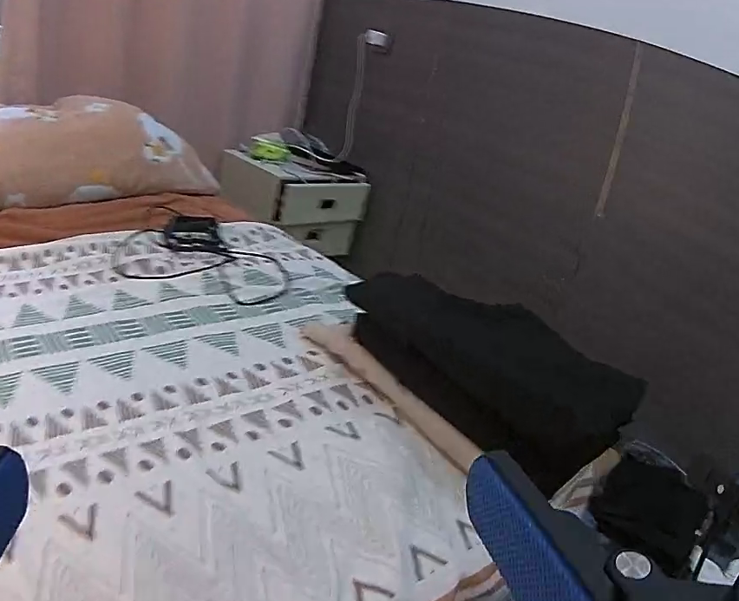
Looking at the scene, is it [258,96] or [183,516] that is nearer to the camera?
[183,516]

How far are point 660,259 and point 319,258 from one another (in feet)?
3.079

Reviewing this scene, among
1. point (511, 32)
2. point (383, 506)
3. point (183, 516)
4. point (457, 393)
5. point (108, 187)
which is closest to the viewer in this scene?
point (183, 516)

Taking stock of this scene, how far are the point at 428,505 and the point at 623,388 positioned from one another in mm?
324

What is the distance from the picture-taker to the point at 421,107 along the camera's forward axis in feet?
5.782

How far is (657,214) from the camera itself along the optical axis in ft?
4.321

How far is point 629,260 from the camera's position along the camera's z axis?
1.387m

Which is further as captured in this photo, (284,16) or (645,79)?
(284,16)

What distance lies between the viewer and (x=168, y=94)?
1.624 m

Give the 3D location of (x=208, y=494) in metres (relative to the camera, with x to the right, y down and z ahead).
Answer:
(-0.151, 0.192, 0.488)

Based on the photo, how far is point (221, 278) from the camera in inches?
35.85

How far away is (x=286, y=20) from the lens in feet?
6.038

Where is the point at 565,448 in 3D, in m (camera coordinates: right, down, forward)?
(0.231, 0.165, 0.574)

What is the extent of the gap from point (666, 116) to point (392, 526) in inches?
51.35

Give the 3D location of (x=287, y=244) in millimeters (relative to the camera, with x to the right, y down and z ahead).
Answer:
(-170, -118, 1114)

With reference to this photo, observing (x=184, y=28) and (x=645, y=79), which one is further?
(x=184, y=28)

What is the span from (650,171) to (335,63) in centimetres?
124.6

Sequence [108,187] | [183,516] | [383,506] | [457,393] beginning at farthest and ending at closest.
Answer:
[108,187]
[457,393]
[383,506]
[183,516]

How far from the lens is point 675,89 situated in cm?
122.4

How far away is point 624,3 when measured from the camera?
1.260 metres

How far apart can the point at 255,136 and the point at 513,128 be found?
0.974 m

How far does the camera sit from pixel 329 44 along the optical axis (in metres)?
1.962

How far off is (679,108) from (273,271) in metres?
1.169
